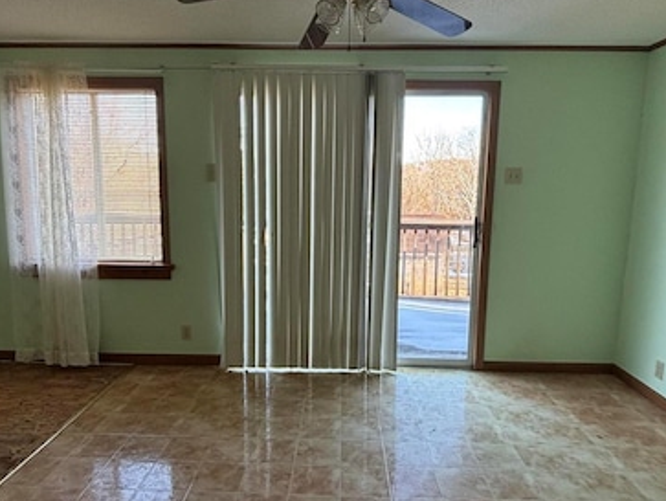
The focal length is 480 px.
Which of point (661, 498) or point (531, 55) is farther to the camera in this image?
point (531, 55)

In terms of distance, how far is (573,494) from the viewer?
2215 mm

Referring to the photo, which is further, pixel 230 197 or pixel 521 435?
pixel 230 197

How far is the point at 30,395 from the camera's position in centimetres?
320

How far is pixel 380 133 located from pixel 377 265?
933 millimetres

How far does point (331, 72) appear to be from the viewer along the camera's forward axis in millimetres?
3362

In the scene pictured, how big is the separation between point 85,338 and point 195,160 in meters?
1.57

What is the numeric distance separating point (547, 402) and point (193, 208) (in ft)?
9.19

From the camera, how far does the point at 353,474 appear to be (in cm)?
236

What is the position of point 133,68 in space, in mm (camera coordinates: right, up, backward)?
(-1426, 1295, -3457)

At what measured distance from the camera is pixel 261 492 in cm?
220

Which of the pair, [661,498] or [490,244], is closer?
[661,498]

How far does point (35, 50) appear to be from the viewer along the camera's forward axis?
3463 mm

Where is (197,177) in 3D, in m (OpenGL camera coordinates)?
(-1.00, 0.54, -3.56)

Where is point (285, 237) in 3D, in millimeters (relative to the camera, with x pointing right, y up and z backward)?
(-345, 93, -3503)

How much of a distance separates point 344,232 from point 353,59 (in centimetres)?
121

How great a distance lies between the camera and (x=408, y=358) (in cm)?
382

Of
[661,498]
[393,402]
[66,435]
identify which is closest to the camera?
[661,498]

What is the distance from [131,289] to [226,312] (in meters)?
0.77

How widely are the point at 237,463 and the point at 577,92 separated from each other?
325cm

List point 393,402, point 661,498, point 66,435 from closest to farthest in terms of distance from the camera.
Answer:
1. point 661,498
2. point 66,435
3. point 393,402

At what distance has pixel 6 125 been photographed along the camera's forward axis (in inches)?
135

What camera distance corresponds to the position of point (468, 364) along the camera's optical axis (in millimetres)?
3754
